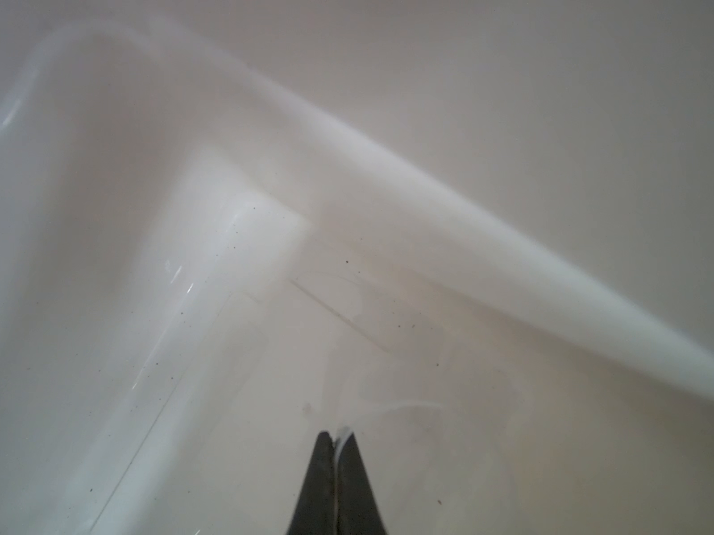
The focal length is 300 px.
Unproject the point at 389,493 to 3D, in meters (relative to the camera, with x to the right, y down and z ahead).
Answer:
(0.016, 0.110, 0.155)

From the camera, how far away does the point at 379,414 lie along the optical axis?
0.158 meters

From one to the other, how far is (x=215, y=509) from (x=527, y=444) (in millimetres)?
172

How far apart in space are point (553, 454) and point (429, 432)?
6.0cm

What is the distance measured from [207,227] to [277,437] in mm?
118

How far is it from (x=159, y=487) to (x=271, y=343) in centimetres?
10.5

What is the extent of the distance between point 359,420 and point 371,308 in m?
0.056

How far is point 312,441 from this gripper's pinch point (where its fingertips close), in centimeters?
7.8

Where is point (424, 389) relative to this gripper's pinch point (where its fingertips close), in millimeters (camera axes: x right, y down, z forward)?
(43, 6, 65)

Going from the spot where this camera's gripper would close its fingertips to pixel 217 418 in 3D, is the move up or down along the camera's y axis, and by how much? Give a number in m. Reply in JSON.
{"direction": "down", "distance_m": 0.027}

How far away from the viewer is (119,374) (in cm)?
16.5

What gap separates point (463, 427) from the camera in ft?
0.511

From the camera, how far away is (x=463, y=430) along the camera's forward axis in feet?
0.510

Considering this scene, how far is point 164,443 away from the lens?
0.537ft

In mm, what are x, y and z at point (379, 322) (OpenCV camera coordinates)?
(11, 27, 160)

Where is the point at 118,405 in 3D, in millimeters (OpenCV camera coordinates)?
(-140, 75, 162)

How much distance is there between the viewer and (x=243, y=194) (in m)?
0.170

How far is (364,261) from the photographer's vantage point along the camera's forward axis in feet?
0.538

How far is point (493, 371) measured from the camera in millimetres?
157

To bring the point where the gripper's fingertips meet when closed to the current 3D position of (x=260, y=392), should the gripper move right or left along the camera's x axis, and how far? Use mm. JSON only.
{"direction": "left", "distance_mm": 46}

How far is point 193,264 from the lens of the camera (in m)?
0.166

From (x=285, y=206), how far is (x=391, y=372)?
0.103 m
